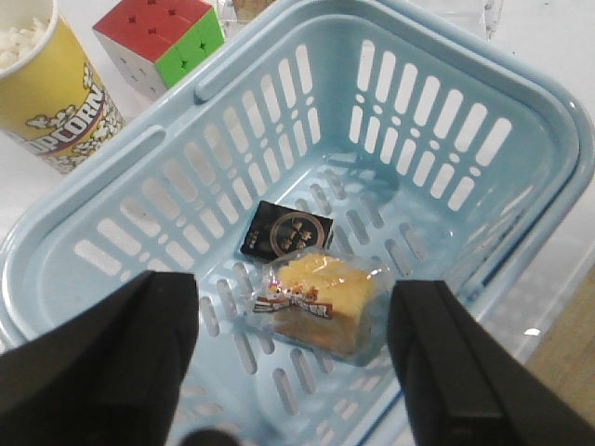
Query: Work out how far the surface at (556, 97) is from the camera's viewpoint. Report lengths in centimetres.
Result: 26.8 centimetres
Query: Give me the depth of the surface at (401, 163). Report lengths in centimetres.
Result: 42.0 centimetres
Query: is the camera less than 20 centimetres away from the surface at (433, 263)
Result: no
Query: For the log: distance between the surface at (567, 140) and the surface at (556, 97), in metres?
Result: 0.028 metres
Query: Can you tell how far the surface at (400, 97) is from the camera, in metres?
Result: 0.359 metres
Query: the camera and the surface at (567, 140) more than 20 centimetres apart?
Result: yes
